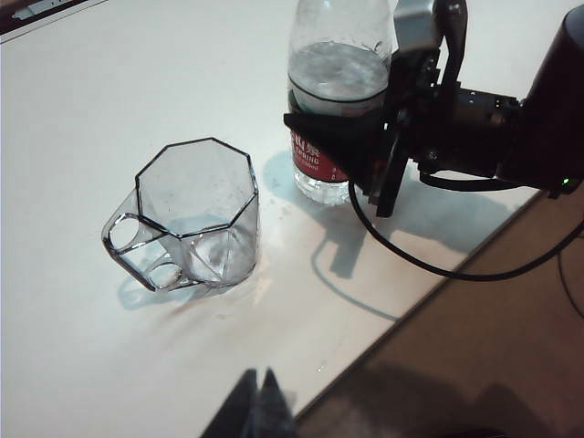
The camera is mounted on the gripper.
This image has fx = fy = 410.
the bottle at 339,54/the grey faceted mug at 185,210 closer to jaws - The bottle.
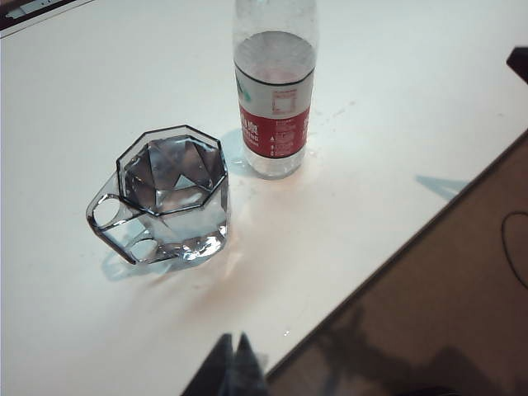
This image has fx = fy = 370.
the bottle at 275,32/the grey faceted mug at 163,219 closer to jaws - The grey faceted mug.
